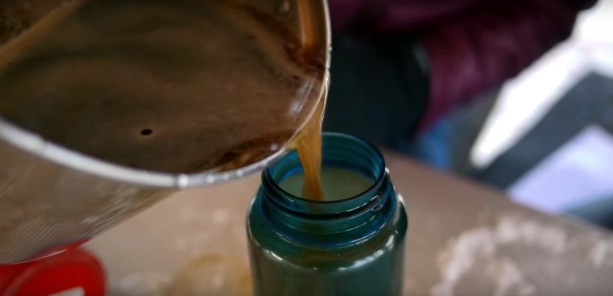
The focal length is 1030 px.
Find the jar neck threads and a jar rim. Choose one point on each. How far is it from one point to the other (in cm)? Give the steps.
Jar neck threads: pixel (335, 212), depth ~ 49.7 cm
Jar rim: pixel (349, 199), depth ~ 49.6 cm
Gap across the image ~ 0.9 cm
Depth gap = 49.7 - 49.6 = 0.1 cm
Distance = sqrt(gap across the image**2 + depth gap**2) = sqrt(0.9**2 + 0.1**2) = 0.9 cm
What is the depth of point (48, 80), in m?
0.503
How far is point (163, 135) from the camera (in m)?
0.490
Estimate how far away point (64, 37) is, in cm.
51.7
